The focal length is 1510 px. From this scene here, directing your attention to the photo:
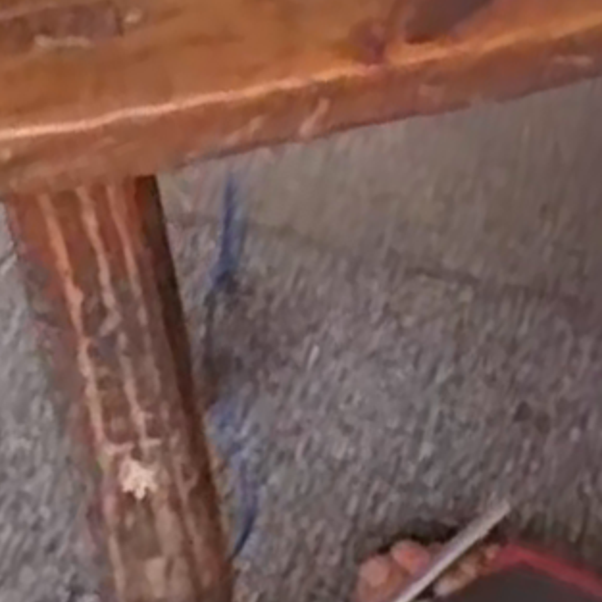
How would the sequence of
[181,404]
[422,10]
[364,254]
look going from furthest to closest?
[364,254] → [181,404] → [422,10]

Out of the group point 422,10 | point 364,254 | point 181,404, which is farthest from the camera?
point 364,254

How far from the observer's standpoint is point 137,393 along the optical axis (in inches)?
19.17

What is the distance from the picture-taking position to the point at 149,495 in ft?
1.738

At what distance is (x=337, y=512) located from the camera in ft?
2.533

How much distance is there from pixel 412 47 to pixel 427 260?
479 mm

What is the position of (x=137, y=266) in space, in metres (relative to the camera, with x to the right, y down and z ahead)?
(-0.048, -0.010, 0.446)

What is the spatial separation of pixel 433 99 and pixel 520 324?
0.454 metres

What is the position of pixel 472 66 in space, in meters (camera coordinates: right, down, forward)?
(0.046, -0.063, 0.401)

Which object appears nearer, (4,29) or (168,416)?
(4,29)

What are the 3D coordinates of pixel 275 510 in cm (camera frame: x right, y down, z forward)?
(-1.2, 10.4, 77.4)

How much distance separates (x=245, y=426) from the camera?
0.808 m

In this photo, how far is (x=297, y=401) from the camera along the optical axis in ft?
2.678

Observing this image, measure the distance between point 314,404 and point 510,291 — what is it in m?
0.138

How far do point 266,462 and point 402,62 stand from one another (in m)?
0.424

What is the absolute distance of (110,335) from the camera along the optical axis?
45.9 cm

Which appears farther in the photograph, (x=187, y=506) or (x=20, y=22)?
(x=187, y=506)

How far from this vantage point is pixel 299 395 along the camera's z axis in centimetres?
81.8

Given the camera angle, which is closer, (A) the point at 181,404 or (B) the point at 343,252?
(A) the point at 181,404

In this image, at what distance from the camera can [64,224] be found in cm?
42.2

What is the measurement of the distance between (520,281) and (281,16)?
19.46 inches

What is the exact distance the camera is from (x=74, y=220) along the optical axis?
42.0cm

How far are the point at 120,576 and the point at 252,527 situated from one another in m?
0.203
